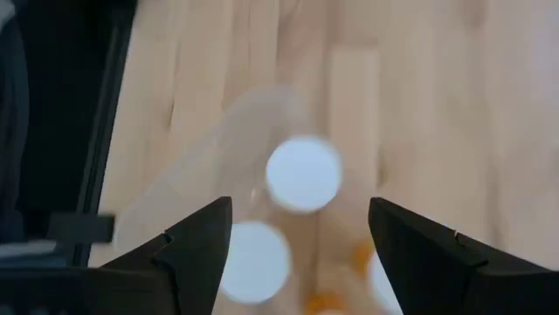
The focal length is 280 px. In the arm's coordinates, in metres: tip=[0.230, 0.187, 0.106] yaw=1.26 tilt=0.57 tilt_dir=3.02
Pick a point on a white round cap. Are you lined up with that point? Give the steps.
White round cap: at (303, 167)
Spot straight below the gripper: (307, 211)
Offset right in the image ≈ -0.002 m
Offset up in the image ≈ 0.026 m
Image right, in the arm's axes = (cos(yaw), sin(yaw)) = (cos(1.26), sin(1.26)) = (0.306, 0.952)
Image up, in the arm's axes = (-sin(yaw), cos(yaw)) = (-0.952, 0.306)
Move = offset right × image right + offset up × image up = -0.002 × (0.306, 0.952) + 0.026 × (-0.952, 0.306) = (-0.025, 0.006) m
Goal = tip + move = (0.230, 0.187) + (-0.025, 0.006) = (0.205, 0.193) m
Length of the move = √((-0.025)² + 0.006²) = 0.026 m
Lined up (within 0.02 m)? 0.026 ≥ 0.02, so no
